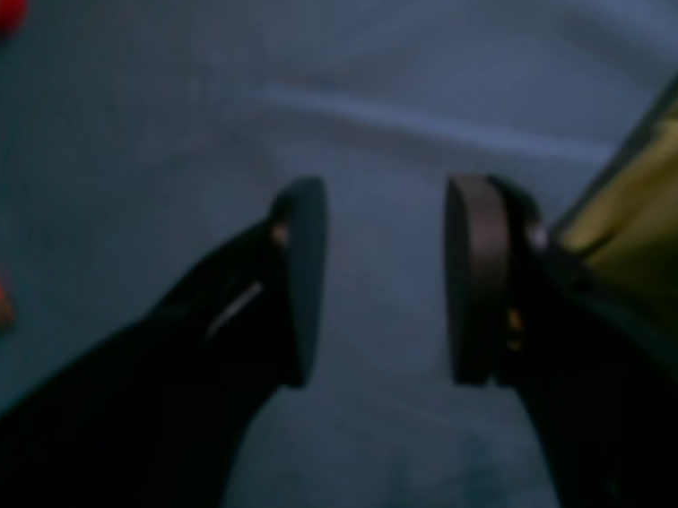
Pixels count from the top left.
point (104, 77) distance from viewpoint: 30.8 centimeters
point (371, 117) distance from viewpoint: 24.6 centimeters
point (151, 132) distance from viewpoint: 29.4 centimeters
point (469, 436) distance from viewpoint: 22.0 centimeters
